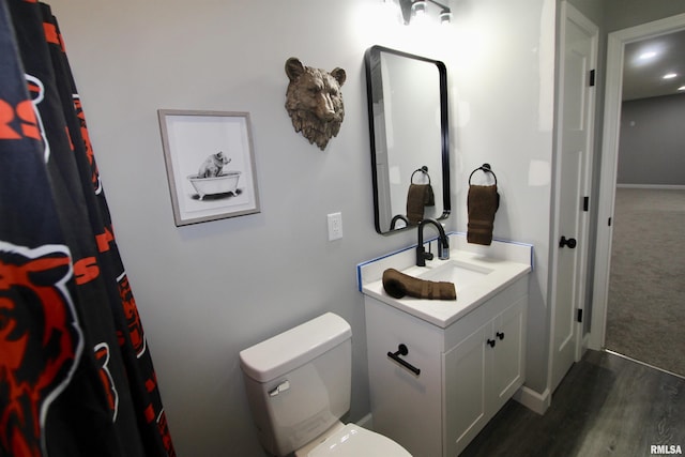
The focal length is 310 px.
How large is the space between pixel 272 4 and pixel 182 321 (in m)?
1.21

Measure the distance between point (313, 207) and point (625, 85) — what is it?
8.79 m

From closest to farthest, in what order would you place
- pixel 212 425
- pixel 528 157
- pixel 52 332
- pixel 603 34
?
1. pixel 52 332
2. pixel 212 425
3. pixel 528 157
4. pixel 603 34

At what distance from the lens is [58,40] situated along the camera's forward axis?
0.73m

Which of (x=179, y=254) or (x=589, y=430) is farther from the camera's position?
(x=589, y=430)

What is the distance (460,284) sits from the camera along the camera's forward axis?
178 cm

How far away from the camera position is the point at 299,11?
1243mm

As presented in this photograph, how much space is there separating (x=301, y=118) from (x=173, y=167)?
20.4 inches

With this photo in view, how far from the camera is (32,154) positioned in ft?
1.71

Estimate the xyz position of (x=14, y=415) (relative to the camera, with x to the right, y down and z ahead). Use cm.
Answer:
(-48, 27, 46)

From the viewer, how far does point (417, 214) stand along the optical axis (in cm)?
182

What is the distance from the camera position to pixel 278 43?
47.5 inches

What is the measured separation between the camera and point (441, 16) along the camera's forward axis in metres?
1.67

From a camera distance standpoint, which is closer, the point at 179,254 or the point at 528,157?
the point at 179,254

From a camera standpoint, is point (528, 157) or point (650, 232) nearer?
point (528, 157)

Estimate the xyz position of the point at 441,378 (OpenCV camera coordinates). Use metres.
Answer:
(0.40, 0.61, 1.27)

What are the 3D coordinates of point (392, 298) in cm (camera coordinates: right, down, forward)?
(23, 32, 142)

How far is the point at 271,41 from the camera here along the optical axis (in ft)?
3.90

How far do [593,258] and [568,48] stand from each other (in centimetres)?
144

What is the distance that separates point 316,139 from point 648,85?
29.9 feet

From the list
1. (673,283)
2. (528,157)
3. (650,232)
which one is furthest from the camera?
(650,232)

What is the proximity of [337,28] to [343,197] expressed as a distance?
0.73 metres

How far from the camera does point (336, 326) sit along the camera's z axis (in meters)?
1.31
